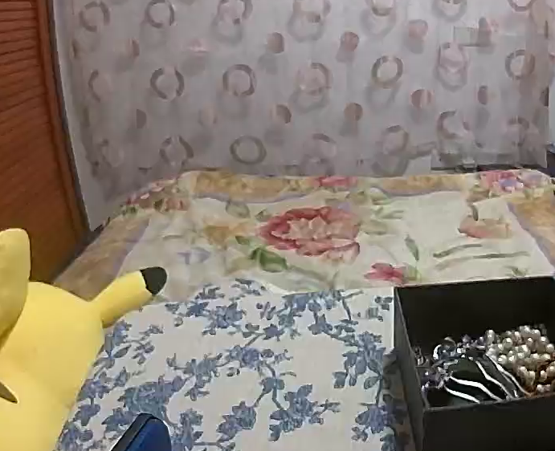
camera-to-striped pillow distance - Not found
camera range to the spot at pixel <295, 375> - 0.36 m
